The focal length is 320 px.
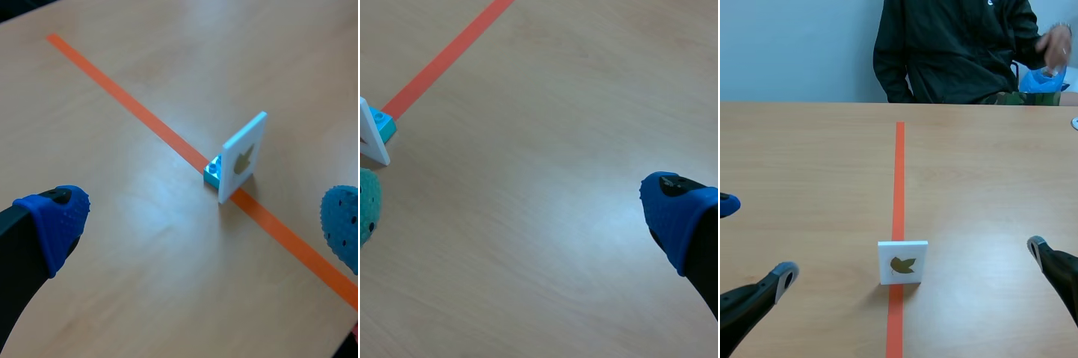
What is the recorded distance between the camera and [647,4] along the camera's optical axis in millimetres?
433

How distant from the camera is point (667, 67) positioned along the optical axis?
15.30 inches

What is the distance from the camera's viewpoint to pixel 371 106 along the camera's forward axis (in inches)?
12.69

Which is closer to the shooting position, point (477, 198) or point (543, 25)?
point (477, 198)

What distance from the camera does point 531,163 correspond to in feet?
1.037

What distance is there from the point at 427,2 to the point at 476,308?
1.199 ft

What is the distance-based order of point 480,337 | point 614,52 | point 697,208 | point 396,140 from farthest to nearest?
point 614,52, point 396,140, point 480,337, point 697,208

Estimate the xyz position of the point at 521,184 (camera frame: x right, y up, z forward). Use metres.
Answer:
(-0.016, -0.005, 0.306)

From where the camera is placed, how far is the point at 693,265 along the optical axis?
0.092 metres

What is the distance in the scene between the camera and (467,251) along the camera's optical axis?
0.277m

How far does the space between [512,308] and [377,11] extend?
0.370 m

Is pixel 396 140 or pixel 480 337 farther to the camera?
pixel 396 140

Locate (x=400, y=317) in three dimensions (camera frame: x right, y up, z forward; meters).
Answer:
(-0.109, -0.109, 0.250)

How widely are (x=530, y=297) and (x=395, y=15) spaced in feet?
1.171

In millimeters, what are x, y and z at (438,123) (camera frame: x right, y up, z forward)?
(-102, 57, 325)

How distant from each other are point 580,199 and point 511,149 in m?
0.084

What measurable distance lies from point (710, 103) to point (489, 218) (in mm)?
290

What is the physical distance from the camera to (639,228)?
301 mm

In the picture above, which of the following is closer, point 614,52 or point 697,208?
point 697,208

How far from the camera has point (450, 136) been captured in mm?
320

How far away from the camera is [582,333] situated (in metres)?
0.260

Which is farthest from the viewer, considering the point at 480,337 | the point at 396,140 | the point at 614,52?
the point at 614,52

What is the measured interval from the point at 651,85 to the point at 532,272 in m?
0.255
